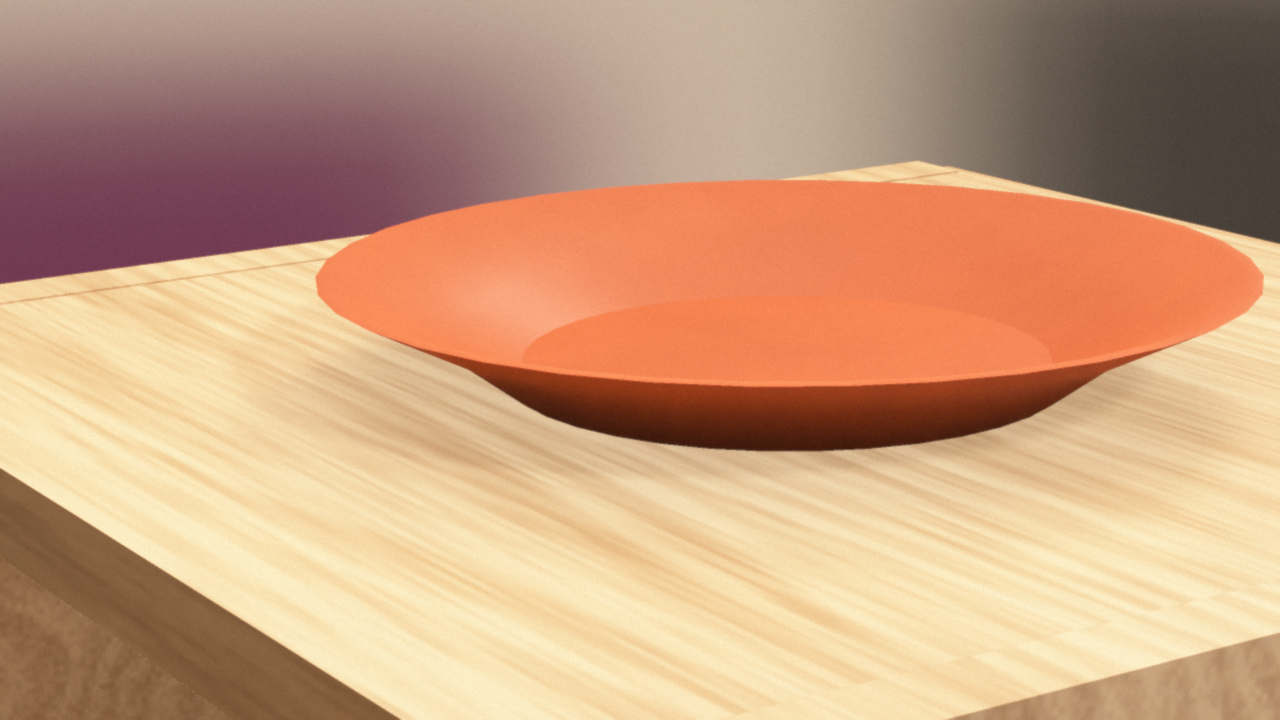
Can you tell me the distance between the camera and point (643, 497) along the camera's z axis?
0.497 metres

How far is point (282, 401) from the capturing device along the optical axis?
1.838 ft

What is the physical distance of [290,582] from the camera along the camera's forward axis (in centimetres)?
45.6

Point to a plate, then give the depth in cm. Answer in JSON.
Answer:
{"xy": [789, 305], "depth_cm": 61.5}

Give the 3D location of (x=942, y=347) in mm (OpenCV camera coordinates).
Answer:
(59, -2, 579)

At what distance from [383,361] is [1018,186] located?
0.230 meters

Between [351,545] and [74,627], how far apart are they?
0.211 metres

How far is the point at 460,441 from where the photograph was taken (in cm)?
53.2

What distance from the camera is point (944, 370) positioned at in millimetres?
562

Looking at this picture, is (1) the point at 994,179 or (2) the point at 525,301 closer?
(2) the point at 525,301

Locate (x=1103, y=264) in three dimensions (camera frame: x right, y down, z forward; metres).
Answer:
(0.094, -0.019, 0.603)

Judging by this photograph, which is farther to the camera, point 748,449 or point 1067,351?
point 1067,351

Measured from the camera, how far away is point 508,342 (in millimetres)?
581

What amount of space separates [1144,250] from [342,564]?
0.684ft

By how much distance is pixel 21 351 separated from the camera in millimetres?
600

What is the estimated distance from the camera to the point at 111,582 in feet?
1.580

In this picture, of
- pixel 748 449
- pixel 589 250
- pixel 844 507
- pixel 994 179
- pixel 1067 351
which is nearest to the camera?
pixel 844 507

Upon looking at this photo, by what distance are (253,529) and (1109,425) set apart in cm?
15.9
